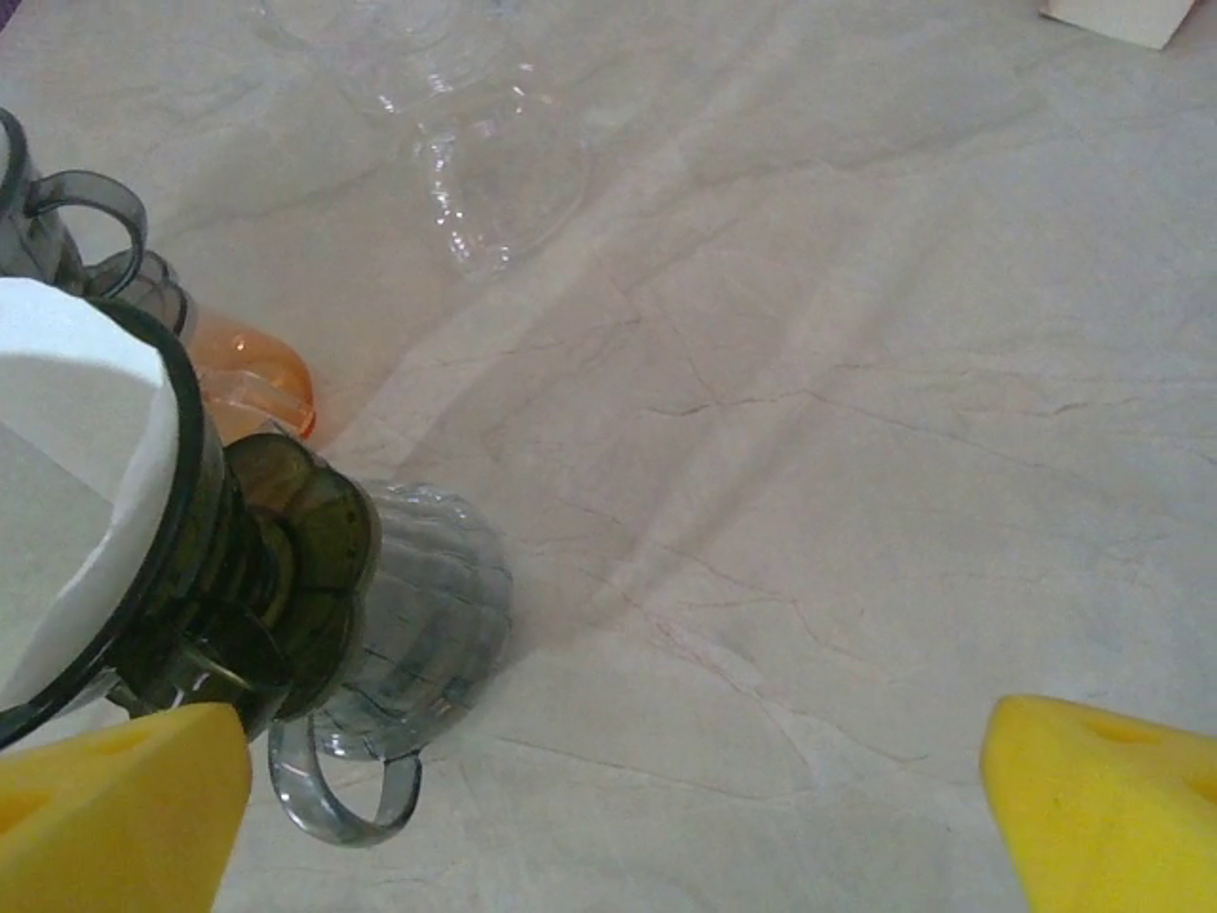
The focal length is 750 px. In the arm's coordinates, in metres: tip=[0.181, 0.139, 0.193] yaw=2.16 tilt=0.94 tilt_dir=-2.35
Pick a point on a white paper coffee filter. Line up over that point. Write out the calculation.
White paper coffee filter: at (86, 394)
Where the gripper would land: (751, 790)
Error right in the picture ≈ -0.128 m
Error up in the picture ≈ 0.080 m
Picture right, in the arm's axes = (cos(yaw), sin(yaw)) = (cos(2.16), sin(2.16)) = (-0.556, 0.831)
Picture up, in the arm's axes = (-sin(yaw), cos(yaw)) = (-0.831, -0.556)
Move = error right × picture right + error up × picture up = -0.128 × (-0.556, 0.831) + 0.080 × (-0.831, -0.556) = (0.005, -0.151) m
Goal = tip + move = (0.181, 0.139) + (0.005, -0.151) = (0.186, -0.012) m
Length of the move = √(0.005² + (-0.151)²) = 0.151 m
Already lined up (within 0.02 m)? 0.151 ≥ 0.02, so no
